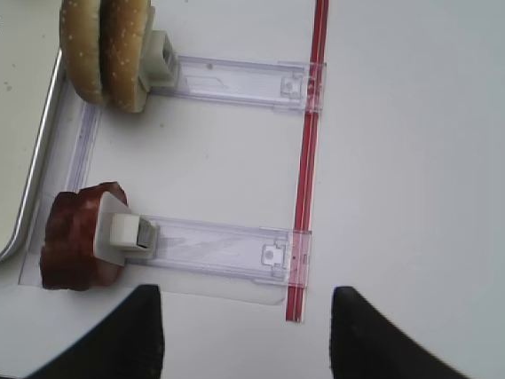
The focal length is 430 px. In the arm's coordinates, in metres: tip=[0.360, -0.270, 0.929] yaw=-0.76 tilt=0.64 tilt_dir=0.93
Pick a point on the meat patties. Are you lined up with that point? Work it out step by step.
Meat patties: pixel (72, 239)
Where the gripper would land if lowered vertically: (266, 315)
Gap right in the picture ≈ -0.106 m
Gap up in the picture ≈ 0.042 m
Picture right, in the arm's axes = (cos(yaw), sin(yaw)) = (cos(-0.76), sin(-0.76)) = (0.725, -0.689)
Picture up, in the arm's axes = (-sin(yaw), cos(yaw)) = (0.689, 0.725)
Move = gap right × picture right + gap up × picture up = -0.106 × (0.725, -0.689) + 0.042 × (0.689, 0.725) = (-0.048, 0.103) m
Goal = tip + move = (0.360, -0.270) + (-0.048, 0.103) = (0.312, -0.167) m
Length of the move = √((-0.048)² + 0.103²) = 0.114 m
Lined up (within 0.02 m)? 0.114 ≥ 0.02, so no
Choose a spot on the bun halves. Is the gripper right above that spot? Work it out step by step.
Bun halves: pixel (106, 49)
Where the gripper would land if lowered vertically: (266, 315)
Gap right in the picture ≈ -0.092 m
Gap up in the picture ≈ 0.153 m
Picture right, in the arm's axes = (cos(yaw), sin(yaw)) = (cos(-0.76), sin(-0.76)) = (0.725, -0.689)
Picture up, in the arm's axes = (-sin(yaw), cos(yaw)) = (0.689, 0.725)
Move = gap right × picture right + gap up × picture up = -0.092 × (0.725, -0.689) + 0.153 × (0.689, 0.725) = (0.039, 0.174) m
Goal = tip + move = (0.360, -0.270) + (0.039, 0.174) = (0.399, -0.096) m
Length of the move = √(0.039² + 0.174²) = 0.178 m
Lined up (within 0.02 m)? 0.178 ≥ 0.02, so no
